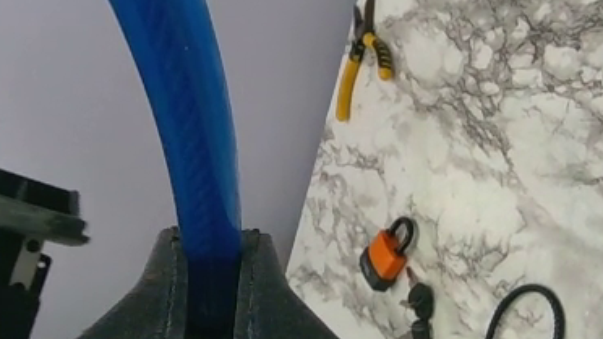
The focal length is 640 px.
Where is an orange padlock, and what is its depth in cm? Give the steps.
Pixel: (383, 260)
Edge pixels: (368, 283), (409, 217)
Size in pixels = √((409 − 368)² + (283 − 217)²) = 78 px
Actual size ≈ 7.4 cm
Depth = focal length × actual size / size in pixels = 640 × 7.4 / 78 = 60.7 cm
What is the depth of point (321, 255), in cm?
77.2
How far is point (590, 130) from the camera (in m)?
0.411
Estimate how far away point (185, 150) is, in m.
0.102
